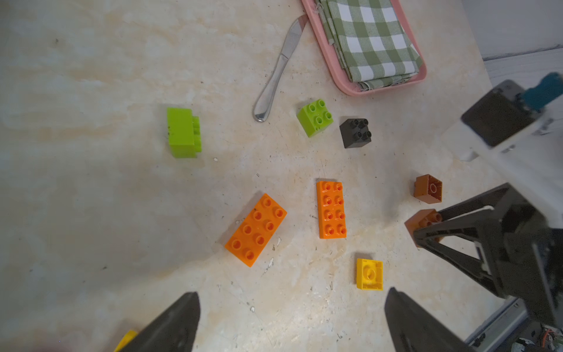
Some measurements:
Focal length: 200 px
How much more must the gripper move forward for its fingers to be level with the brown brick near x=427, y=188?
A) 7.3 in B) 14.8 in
A
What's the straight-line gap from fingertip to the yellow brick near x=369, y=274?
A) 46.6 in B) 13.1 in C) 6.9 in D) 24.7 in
C
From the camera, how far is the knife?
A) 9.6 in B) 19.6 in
A
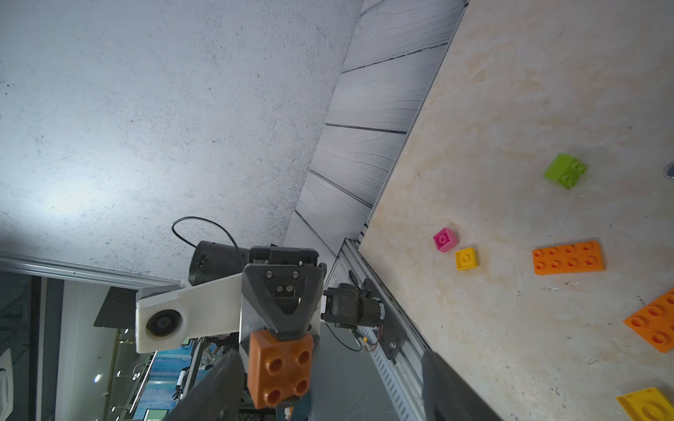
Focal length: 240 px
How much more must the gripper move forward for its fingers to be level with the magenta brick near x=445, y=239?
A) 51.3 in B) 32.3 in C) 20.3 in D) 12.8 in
D
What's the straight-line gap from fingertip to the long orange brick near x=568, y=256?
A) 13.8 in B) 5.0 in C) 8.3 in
A
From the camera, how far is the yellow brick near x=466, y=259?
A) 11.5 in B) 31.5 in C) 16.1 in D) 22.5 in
C
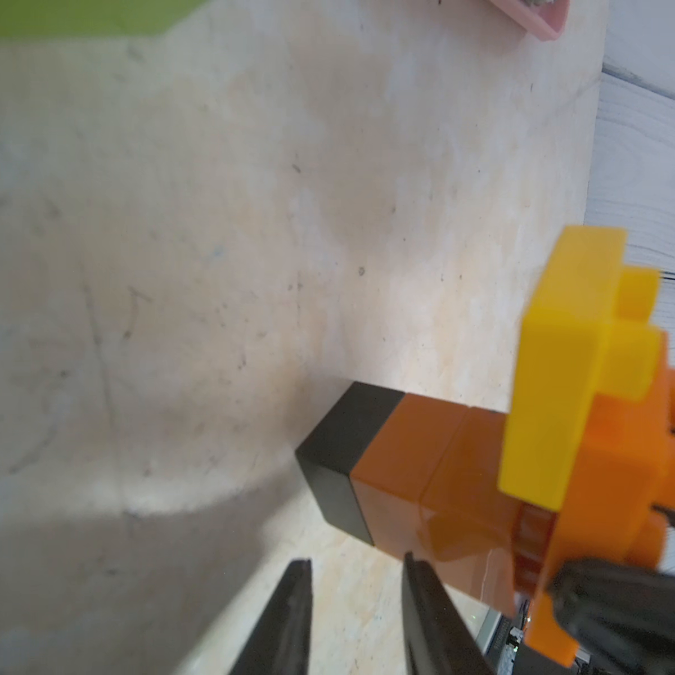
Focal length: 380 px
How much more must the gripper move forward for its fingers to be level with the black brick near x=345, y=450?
0.6 in.
